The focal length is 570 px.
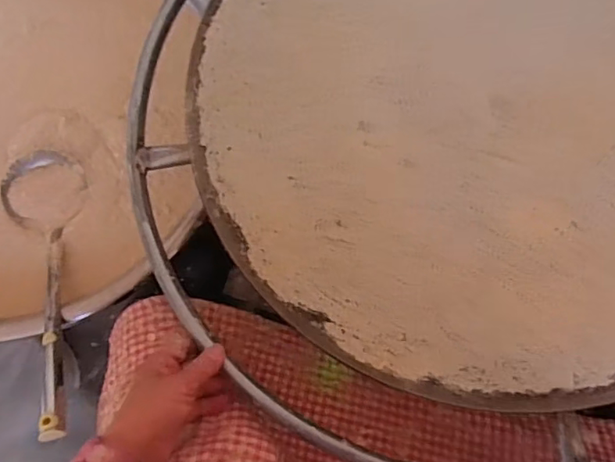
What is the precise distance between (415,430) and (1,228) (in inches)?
22.37

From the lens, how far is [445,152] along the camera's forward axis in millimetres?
522

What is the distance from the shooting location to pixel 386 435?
0.59 m

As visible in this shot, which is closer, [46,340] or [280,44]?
[280,44]

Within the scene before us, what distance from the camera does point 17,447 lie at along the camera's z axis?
669 millimetres

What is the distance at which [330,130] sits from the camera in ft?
1.76

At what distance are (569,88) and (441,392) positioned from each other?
12.29 inches

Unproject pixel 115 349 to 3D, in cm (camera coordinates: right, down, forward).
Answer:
(-19.2, 11.9, 57.0)

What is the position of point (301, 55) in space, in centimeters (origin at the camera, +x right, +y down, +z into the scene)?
(-0.5, -16.9, 55.8)

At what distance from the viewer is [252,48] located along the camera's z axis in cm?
55.9

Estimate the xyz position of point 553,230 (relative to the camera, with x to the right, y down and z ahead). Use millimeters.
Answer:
(219, 0, 498)

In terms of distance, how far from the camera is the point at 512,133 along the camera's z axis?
52.7 cm

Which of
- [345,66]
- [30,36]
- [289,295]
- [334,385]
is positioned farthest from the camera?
[30,36]

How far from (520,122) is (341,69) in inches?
6.93

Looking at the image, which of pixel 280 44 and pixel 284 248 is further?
pixel 280 44

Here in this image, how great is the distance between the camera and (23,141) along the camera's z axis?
2.502ft

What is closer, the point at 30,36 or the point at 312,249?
the point at 312,249

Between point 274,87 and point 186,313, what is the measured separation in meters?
0.23

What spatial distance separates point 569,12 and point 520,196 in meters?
0.20

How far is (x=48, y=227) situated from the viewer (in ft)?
2.42

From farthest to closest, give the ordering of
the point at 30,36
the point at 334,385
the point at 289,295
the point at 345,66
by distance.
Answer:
1. the point at 30,36
2. the point at 334,385
3. the point at 345,66
4. the point at 289,295

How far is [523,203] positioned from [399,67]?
6.86 inches

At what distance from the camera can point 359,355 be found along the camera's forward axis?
1.537 feet
